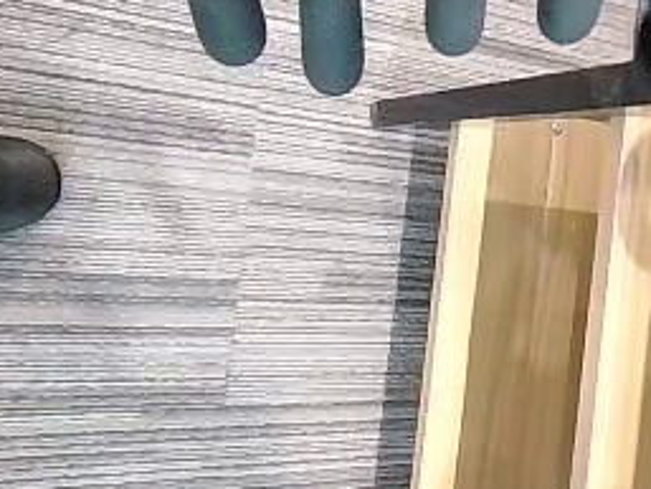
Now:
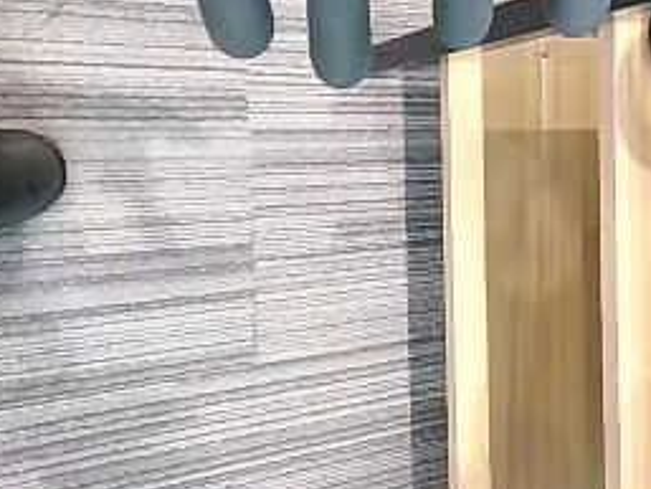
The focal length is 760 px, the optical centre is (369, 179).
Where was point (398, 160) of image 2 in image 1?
[398, 216]
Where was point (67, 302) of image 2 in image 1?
[41, 317]
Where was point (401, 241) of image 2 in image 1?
[390, 298]
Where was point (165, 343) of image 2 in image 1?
[135, 371]
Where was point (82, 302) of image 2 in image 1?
[56, 319]
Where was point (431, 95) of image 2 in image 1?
[439, 155]
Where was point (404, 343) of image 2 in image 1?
[378, 403]
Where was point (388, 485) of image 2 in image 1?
out of view
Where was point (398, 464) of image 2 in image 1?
out of view
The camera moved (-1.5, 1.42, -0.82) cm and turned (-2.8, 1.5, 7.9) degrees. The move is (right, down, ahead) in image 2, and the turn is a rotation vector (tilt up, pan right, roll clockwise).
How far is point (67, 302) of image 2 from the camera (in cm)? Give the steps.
In image 1: (41, 317)
Lens distortion: small
With the camera's turn undone = (41, 317) rotated by (2.8, -1.5, -7.9) degrees = (40, 325)
Disparity in x = 40 - 67 = -27 px
Pixels from centre = 40 - 369 = -329 px
Depth = (focal length · move right - pixels from centre · move ahead) / disparity = (760 · (-1.5) - (-329) · (-0.82)) / (-27) = (-1140 - 269.78) / (-27) = -1409.78 / (-27) = 52.2 cm
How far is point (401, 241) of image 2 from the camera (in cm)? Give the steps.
In image 1: (390, 298)
Lens distortion: small
With the camera's turn undone = (390, 298) rotated by (2.8, -1.5, -7.9) degrees = (384, 258)
Disparity in x = 384 - 401 = -17 px
Pixels from centre = 384 - 369 = 15 px
Depth = (focal length · move right - pixels from centre · move ahead) / disparity = (760 · (-1.5) - 15 · (-0.82)) / (-17) = (-1140 - (-12.3)) / (-17) = -1127.7 / (-17) = 66.3 cm
